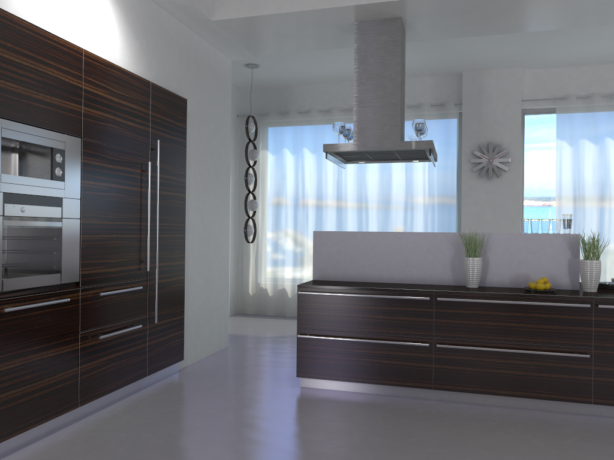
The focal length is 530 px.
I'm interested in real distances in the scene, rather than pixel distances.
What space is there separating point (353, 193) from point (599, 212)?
322 centimetres

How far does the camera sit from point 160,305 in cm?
450

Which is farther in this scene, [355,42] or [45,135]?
[355,42]

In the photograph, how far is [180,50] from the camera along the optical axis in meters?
4.88

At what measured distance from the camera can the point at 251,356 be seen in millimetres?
5466

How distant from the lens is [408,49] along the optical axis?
639cm

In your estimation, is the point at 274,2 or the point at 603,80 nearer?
the point at 274,2

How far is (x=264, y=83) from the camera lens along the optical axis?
312 inches

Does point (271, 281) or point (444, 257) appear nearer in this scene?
point (444, 257)

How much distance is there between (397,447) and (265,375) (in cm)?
180

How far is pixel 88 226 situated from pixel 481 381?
9.98 feet

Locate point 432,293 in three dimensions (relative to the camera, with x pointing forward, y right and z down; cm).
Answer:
(409, 97, 49)

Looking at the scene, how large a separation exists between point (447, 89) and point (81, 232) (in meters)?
5.58

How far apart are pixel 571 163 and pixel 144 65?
17.8 feet

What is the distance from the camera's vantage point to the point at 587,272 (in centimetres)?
405

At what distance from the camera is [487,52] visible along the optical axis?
6461 mm

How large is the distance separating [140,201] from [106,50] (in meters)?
1.14

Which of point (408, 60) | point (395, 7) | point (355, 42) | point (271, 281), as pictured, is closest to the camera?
point (395, 7)

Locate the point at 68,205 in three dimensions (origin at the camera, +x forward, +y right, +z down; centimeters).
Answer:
(342, -154, -16)

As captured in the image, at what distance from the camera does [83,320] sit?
141 inches

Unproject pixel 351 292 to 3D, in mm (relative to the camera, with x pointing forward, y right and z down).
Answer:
(4253, 357, 501)

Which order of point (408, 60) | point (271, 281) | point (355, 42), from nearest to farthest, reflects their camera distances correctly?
point (355, 42) < point (408, 60) < point (271, 281)

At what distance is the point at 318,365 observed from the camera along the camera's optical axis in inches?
170
